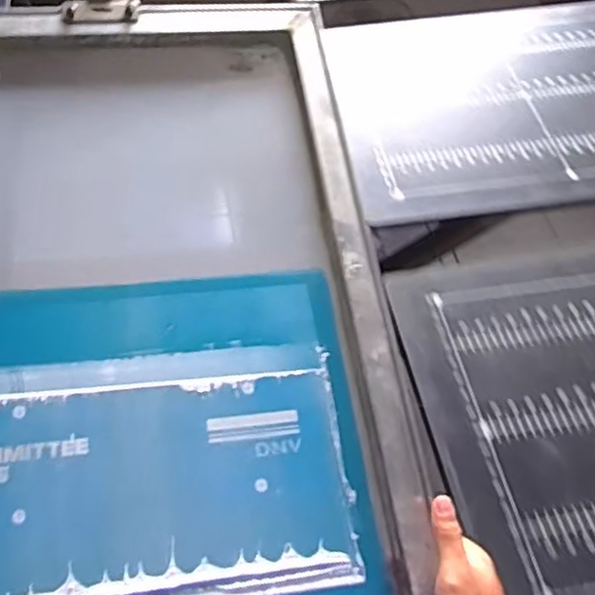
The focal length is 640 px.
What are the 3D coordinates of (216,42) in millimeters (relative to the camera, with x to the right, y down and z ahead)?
(-94, -292, 694)

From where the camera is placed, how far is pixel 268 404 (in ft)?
1.992

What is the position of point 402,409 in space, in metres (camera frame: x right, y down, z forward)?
(0.088, 0.093, 0.609)

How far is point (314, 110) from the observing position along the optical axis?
0.673m

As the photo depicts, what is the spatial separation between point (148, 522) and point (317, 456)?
6.10 inches

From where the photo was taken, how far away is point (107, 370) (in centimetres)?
57.7

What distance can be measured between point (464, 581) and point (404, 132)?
65.5 centimetres

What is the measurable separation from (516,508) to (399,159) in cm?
47.8

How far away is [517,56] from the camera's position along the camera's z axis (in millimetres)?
1109

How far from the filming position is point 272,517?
1.910 ft

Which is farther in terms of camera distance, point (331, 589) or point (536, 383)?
point (536, 383)

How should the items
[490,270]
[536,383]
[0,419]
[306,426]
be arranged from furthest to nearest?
[490,270], [536,383], [306,426], [0,419]

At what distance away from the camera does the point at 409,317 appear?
0.830 metres

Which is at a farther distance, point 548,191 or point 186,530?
point 548,191

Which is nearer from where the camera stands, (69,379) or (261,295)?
(69,379)

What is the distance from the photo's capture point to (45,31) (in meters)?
0.625

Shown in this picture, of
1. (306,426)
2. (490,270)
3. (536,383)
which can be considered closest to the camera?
(306,426)

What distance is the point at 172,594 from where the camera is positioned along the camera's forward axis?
21.42 inches

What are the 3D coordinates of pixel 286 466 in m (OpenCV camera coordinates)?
(-0.014, 0.142, 0.596)

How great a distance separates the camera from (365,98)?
1.014 metres

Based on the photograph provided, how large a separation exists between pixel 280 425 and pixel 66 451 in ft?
0.613

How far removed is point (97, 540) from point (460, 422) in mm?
424

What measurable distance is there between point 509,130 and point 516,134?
12mm
